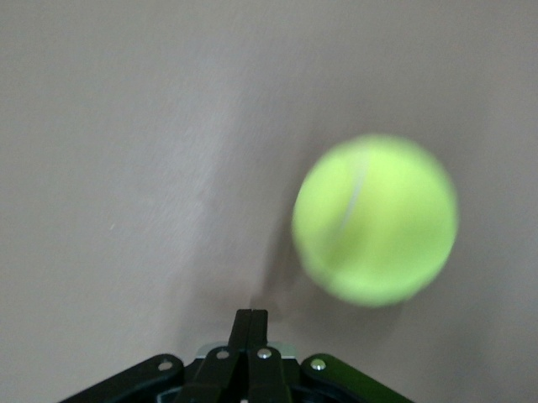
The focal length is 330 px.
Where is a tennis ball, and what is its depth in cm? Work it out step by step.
Position in the image: (374, 222)
Endpoints: (337, 296), (414, 143)
Span in pixels = √((414 − 337)² + (296 − 143)²) = 171 px
Physical span ≈ 8.4 cm
Distance from the camera = focal length × physical span ÷ span in pixels = 330 × 8.4 ÷ 171 = 16.2 cm
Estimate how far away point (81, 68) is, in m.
0.16
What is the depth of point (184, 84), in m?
0.16
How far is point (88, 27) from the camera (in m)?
0.15
